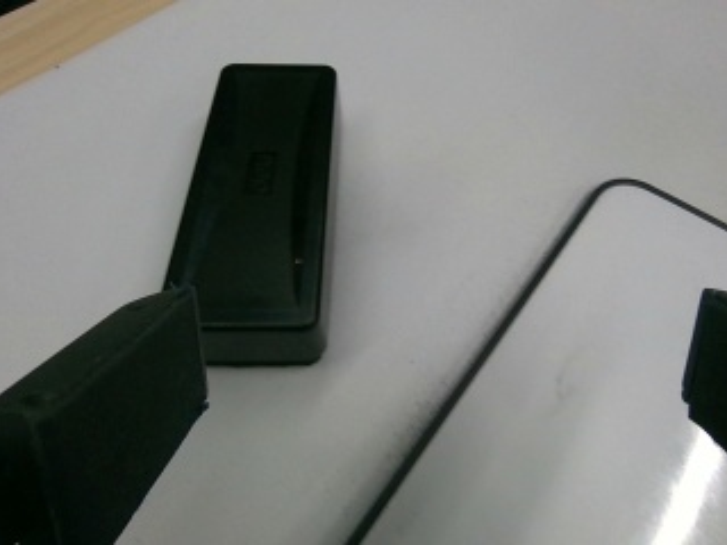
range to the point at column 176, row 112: 0.241 m
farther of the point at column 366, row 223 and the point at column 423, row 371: the point at column 366, row 223
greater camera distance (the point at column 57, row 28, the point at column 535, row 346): the point at column 57, row 28
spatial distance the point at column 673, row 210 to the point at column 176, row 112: 0.230 m
